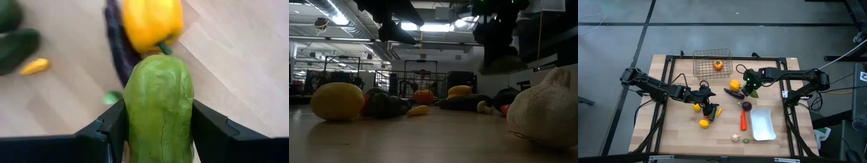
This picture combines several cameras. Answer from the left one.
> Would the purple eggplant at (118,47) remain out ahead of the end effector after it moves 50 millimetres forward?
Yes.
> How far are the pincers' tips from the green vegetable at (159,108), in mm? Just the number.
28
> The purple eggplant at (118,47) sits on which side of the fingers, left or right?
left
